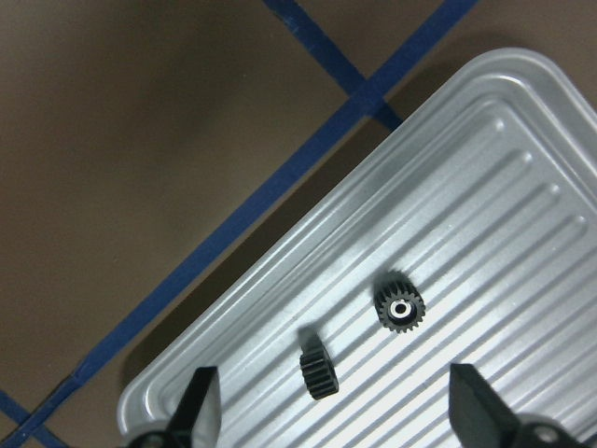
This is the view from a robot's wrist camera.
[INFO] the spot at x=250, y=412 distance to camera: 0.22 metres
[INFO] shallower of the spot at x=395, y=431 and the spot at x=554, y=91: the spot at x=554, y=91
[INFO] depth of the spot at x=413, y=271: 0.20 metres
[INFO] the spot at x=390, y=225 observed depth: 0.20 metres
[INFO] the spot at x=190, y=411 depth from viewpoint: 0.12 metres
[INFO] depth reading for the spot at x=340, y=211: 0.20 metres
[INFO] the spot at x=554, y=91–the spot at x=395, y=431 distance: 0.18 metres
